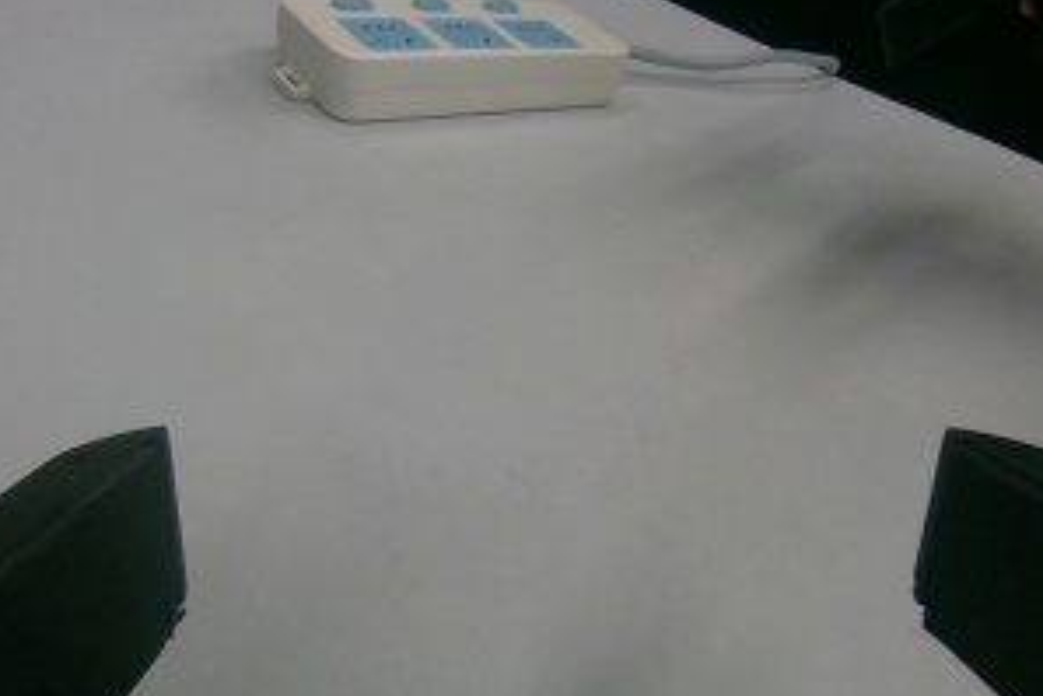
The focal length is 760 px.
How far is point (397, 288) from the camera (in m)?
0.247
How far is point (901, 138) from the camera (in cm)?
45.8
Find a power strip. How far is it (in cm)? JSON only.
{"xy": [393, 57], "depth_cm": 30.9}
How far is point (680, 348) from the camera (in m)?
0.258
